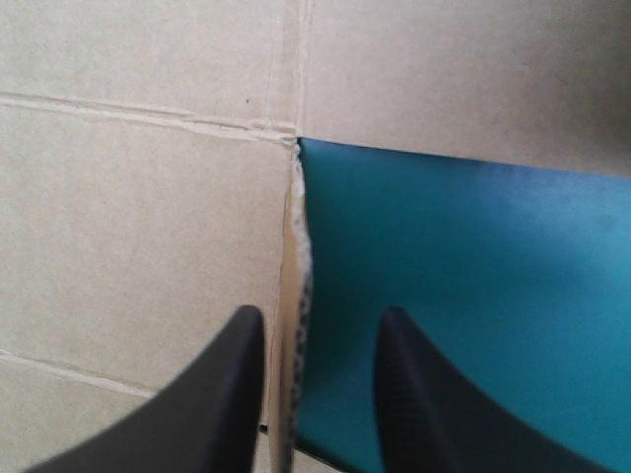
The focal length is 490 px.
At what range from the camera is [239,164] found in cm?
15.7

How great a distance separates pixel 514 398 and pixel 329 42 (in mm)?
121

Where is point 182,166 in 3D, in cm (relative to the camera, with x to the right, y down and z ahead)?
(-4.4, -1.6, 16.2)

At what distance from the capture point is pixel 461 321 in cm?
14.9

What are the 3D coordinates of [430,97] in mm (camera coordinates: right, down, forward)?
(33, -33, 139)

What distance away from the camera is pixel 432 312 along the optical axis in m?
0.15

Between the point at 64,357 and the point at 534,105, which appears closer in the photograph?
the point at 534,105

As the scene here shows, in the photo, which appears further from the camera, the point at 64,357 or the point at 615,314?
the point at 64,357

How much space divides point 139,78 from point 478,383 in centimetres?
14.5

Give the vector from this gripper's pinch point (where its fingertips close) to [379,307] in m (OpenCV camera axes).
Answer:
(0.019, -0.002, 0.032)

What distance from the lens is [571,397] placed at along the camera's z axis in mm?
146

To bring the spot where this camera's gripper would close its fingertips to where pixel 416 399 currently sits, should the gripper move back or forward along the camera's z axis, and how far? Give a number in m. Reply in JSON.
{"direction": "back", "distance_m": 0.041}

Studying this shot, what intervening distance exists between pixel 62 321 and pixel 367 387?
11.7 cm

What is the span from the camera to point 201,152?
0.524 feet

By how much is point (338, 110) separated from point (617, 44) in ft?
0.24

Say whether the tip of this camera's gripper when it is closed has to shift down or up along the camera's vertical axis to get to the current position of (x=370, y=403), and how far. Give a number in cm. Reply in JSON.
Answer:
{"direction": "down", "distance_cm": 3.1}

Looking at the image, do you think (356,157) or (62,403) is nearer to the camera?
(356,157)

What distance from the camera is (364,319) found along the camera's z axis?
157 millimetres

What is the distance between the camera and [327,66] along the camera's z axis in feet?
0.47

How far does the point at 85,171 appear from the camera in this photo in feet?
0.56

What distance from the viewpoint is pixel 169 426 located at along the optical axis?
70 millimetres

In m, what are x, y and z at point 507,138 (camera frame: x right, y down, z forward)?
(0.054, -0.021, 0.136)

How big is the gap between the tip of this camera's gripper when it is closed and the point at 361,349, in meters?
0.04

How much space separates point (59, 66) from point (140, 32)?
0.109 ft

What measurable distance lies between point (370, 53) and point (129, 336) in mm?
131
